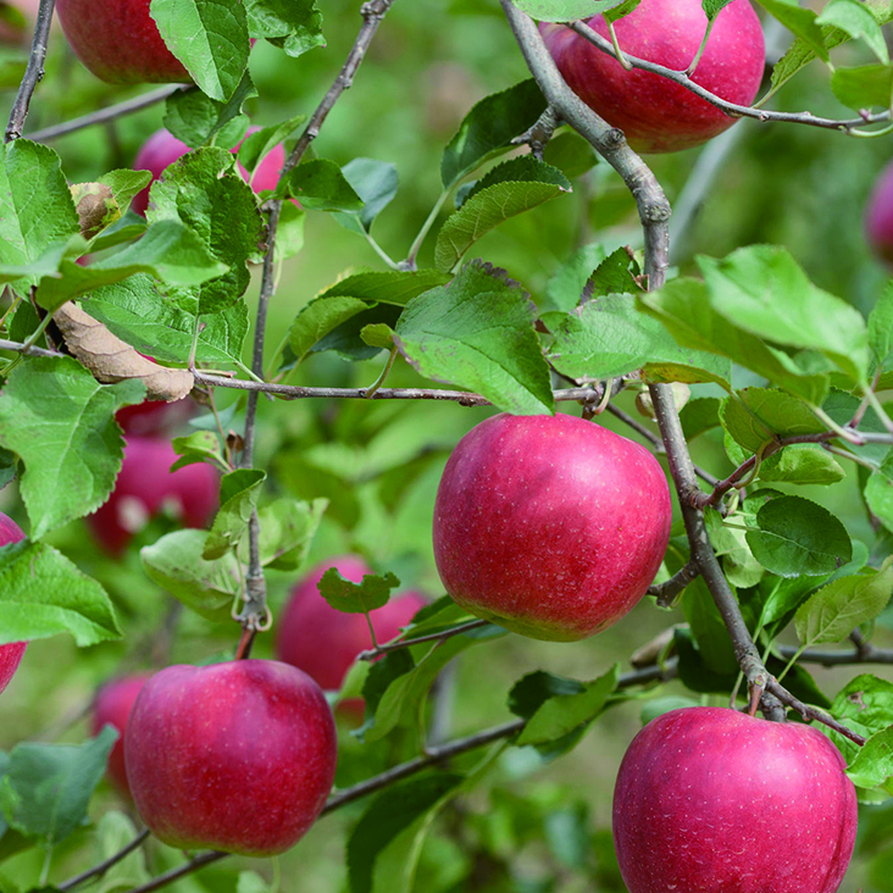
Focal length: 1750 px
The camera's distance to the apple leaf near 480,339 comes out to 22 inches.
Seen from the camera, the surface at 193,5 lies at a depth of 25 inches.
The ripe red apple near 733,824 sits 24 inches from the camera.
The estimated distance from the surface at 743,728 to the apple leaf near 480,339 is 6 inches.
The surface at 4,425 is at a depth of 22 inches.
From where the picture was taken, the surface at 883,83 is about 22 inches away.
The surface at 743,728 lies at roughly 24 inches from the camera.
